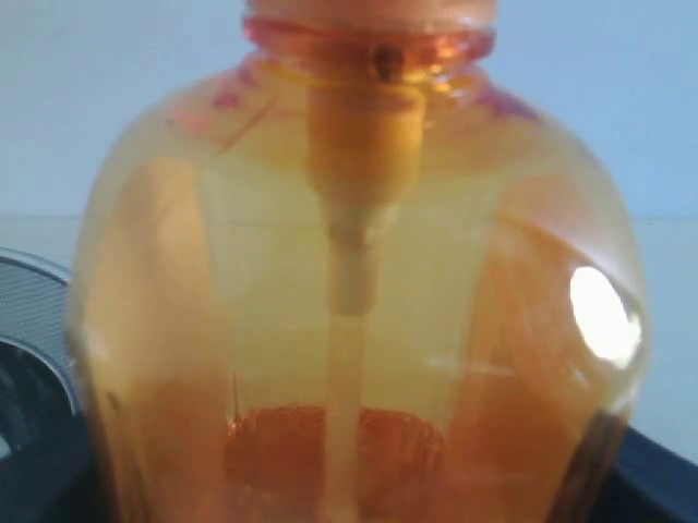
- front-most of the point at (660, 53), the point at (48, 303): the point at (48, 303)
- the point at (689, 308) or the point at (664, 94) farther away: the point at (664, 94)
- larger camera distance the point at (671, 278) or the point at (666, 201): the point at (666, 201)
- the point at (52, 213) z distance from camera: 46cm
